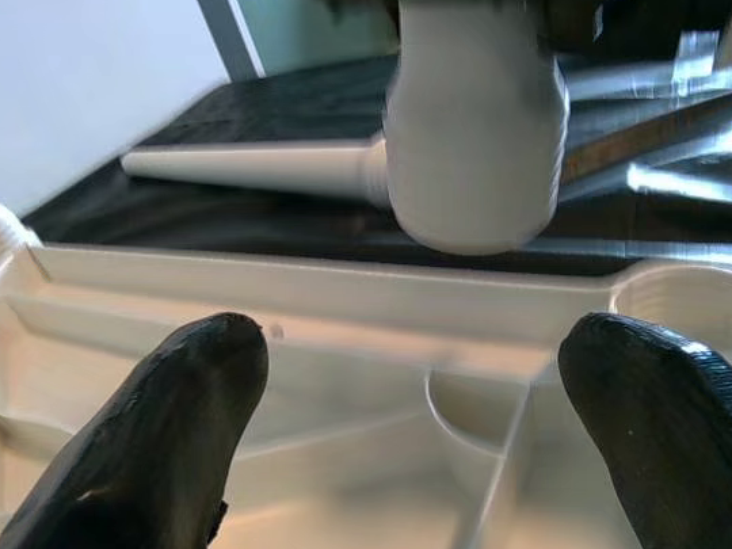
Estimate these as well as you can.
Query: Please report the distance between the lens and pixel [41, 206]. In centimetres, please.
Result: around 55.0 cm
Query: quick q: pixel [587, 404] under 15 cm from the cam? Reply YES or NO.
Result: YES
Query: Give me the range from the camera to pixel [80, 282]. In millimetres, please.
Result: around 341 mm
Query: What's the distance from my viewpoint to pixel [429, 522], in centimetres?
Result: around 15.6 cm
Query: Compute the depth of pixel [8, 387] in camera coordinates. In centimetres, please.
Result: around 28.0 cm
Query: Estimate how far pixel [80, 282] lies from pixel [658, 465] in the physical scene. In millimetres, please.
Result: around 345 mm
